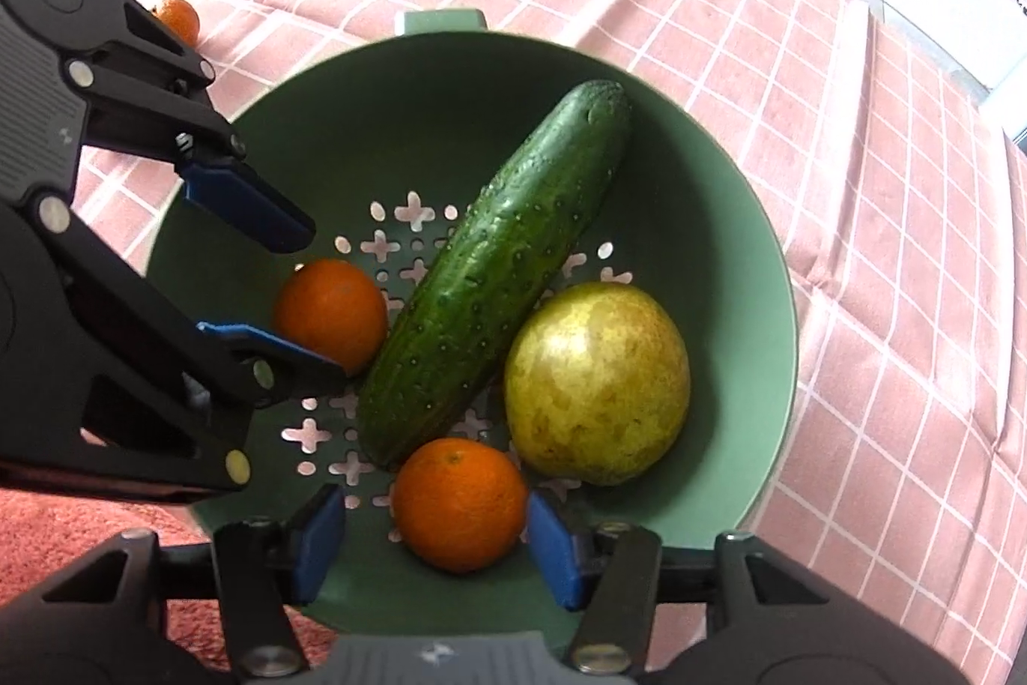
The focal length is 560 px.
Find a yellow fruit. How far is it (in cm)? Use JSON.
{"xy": [598, 383], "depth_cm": 15.8}
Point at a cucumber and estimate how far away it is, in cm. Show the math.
Location: (448, 342)
Edge pixels: (448, 241), (537, 300)
Size in pixels = √((537 - 448)² + (300 - 241)²) = 107 px
True size ≈ 3.5 cm
Depth = focal length · true size / size in pixels = 560 · 3.5 / 107 = 18.3 cm
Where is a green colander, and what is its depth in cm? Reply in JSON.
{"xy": [386, 136], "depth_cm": 20.1}
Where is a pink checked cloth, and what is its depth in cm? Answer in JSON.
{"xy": [906, 213], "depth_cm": 24.5}
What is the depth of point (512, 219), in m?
0.171
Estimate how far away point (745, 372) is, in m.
0.158
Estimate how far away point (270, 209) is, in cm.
16.1
